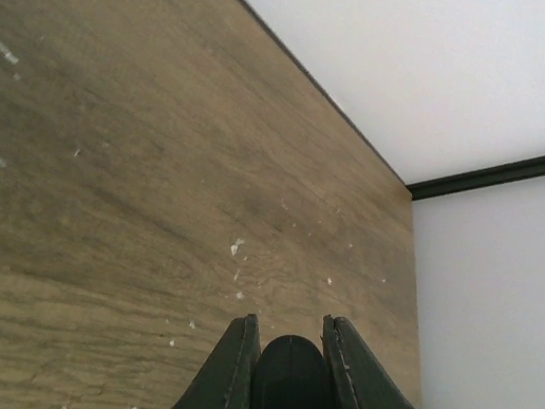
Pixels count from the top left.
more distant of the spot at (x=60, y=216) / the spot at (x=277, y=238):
spot at (x=277, y=238)
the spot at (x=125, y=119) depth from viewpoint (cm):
33
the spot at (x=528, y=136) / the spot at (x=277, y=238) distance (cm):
55
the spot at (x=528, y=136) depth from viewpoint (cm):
72
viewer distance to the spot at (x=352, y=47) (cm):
58
